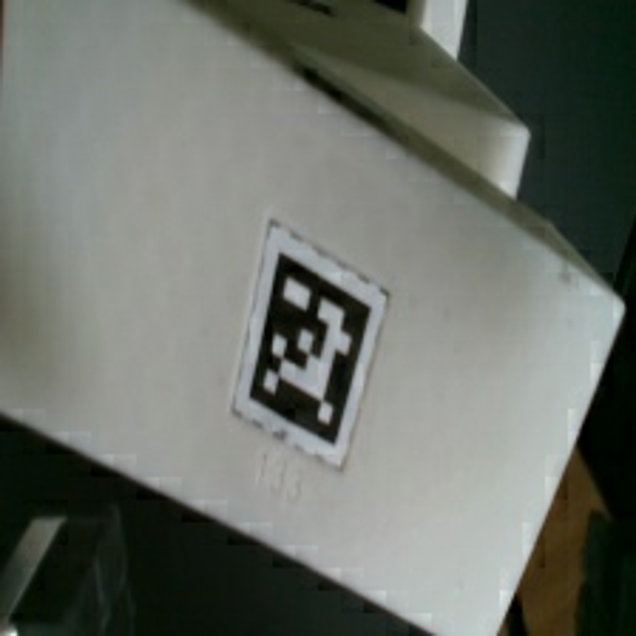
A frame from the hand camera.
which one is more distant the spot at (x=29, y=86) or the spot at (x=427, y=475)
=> Between the spot at (x=29, y=86) and the spot at (x=427, y=475), the more distant from the lens is the spot at (x=427, y=475).
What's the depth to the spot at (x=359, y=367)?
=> The range from the camera to the spot at (x=359, y=367) is 3.7 inches.
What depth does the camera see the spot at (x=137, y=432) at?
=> Measured from the camera, the spot at (x=137, y=432) is 3.7 inches away.
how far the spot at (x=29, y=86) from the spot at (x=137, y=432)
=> The vector from the spot at (x=29, y=86) to the spot at (x=137, y=432) has a length of 1.6 inches.
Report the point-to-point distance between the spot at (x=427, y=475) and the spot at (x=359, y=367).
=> Taking depth into account, the spot at (x=427, y=475) and the spot at (x=359, y=367) are 0.9 inches apart.
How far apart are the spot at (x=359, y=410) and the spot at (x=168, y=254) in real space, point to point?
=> The spot at (x=168, y=254) lies at a distance from the spot at (x=359, y=410) of about 1.7 inches.
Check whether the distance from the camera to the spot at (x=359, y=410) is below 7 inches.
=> Yes
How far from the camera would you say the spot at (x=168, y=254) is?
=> From the lens, the spot at (x=168, y=254) is about 3.4 inches away.
